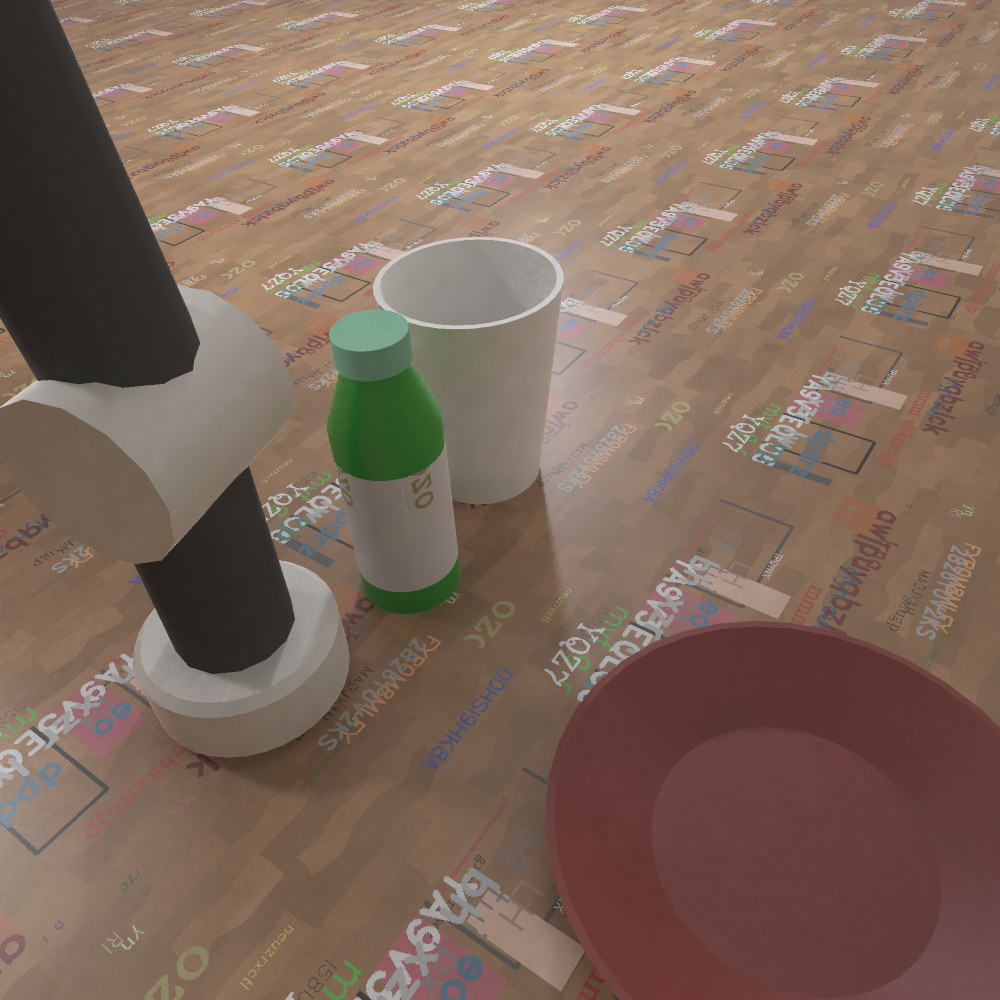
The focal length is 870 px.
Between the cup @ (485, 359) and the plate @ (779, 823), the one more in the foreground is the plate.
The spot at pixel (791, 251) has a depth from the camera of 0.641 m.
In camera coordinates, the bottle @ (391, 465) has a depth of 0.339 m.
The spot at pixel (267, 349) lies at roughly 0.286 m from the camera.
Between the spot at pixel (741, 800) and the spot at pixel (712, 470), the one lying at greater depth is the spot at pixel (712, 470).
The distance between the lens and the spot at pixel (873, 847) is 0.302 m.
